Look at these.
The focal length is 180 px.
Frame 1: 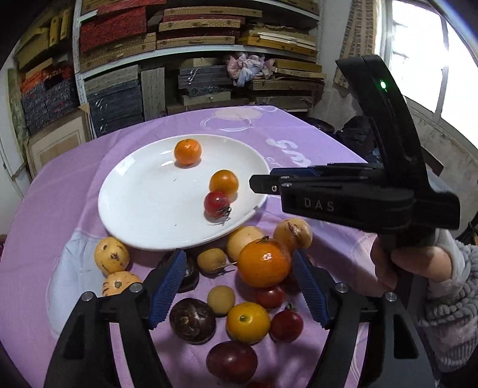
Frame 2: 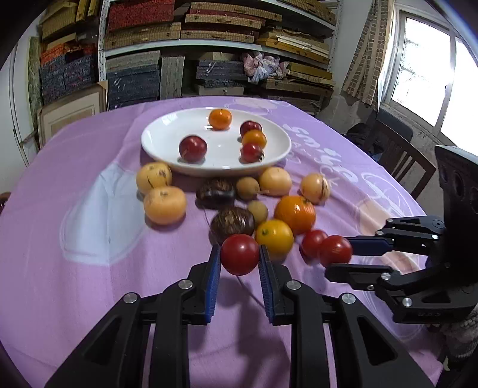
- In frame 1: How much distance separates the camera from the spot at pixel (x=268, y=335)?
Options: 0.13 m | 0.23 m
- 0.13 m
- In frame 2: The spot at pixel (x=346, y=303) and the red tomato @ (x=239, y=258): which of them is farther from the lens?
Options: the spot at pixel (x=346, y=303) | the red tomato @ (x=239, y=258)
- the red tomato @ (x=239, y=258)
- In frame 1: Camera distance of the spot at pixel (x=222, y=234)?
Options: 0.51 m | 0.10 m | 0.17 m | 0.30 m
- 0.17 m
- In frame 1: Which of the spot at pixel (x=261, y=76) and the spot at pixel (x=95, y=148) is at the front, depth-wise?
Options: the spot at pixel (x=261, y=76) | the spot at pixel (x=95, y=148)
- the spot at pixel (x=95, y=148)
